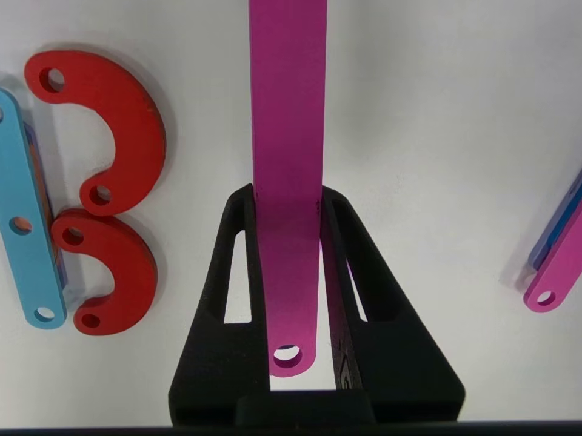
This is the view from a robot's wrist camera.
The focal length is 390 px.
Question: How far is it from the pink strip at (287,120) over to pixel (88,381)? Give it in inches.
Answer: Approx. 8.1 in

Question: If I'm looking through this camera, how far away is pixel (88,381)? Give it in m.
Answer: Approx. 0.222 m

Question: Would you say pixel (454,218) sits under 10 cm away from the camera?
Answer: No

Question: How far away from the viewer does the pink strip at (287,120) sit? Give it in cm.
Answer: Approx. 10.9 cm

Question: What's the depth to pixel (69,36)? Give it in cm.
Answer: Approx. 14.5 cm

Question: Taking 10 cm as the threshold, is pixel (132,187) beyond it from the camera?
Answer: Yes

